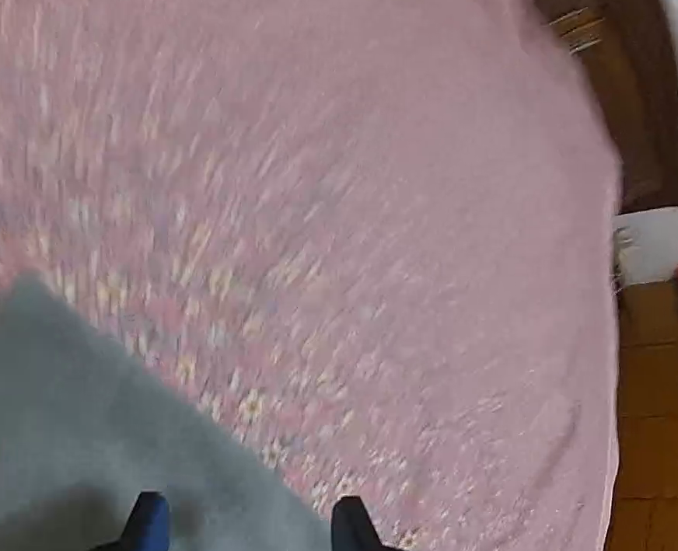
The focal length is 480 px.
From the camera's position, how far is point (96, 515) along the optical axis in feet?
0.473

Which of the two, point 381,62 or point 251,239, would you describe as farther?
point 381,62

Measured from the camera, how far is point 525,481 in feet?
1.529

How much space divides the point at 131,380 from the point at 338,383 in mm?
127

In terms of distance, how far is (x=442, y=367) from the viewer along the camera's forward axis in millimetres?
360

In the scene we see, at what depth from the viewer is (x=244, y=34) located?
0.281 meters

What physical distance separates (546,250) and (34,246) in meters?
0.683

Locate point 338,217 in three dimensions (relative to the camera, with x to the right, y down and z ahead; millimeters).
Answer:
(0, -36, 302)

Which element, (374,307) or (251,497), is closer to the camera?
(251,497)

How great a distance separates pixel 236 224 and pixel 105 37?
4.84 inches

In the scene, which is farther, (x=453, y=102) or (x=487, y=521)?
(x=453, y=102)

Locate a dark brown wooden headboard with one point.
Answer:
(648,87)

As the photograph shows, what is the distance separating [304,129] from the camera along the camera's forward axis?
299 mm

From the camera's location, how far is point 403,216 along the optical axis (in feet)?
1.196

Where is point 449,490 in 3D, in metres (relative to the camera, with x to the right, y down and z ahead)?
(0.092, 0.162, 0.340)

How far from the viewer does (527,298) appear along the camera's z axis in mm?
558

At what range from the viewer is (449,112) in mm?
510

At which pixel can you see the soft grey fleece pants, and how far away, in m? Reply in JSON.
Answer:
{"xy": [81, 460], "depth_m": 0.147}

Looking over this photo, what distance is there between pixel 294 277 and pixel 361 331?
6.1 centimetres
